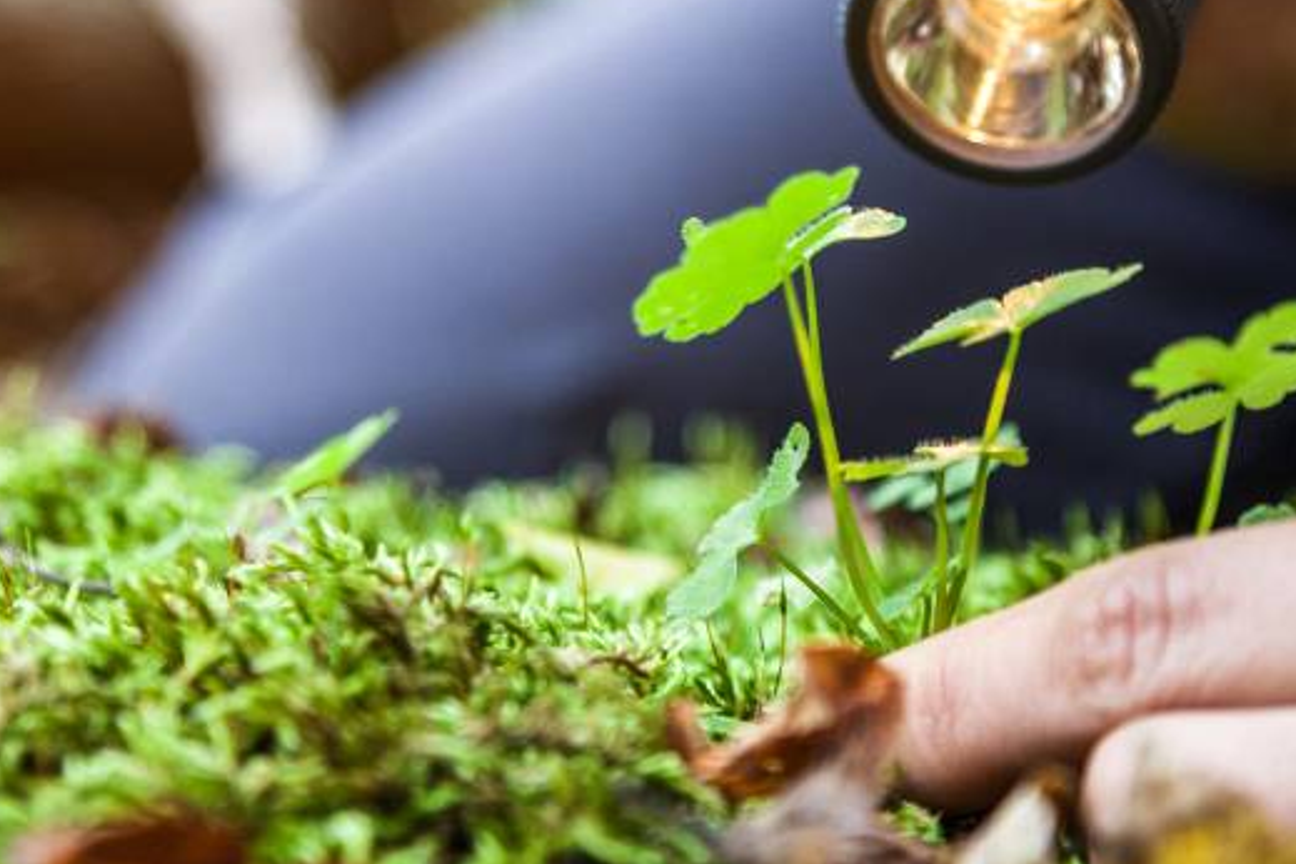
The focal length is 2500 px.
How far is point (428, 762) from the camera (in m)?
0.279
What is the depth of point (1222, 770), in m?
0.276
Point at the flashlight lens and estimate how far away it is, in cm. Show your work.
Pixel: (1007, 51)
Opposite edges: (877, 11), (1134, 96)
Apparent span = √((1134 - 877)² + (96 - 11)²) = 271 px
Actual span ≈ 3.9 cm
Depth = focal length · actual span / apparent span = 2500 · 3.9 / 271 = 36.0 cm
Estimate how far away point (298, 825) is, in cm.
27.1
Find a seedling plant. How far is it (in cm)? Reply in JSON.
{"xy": [940, 463], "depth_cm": 30.8}
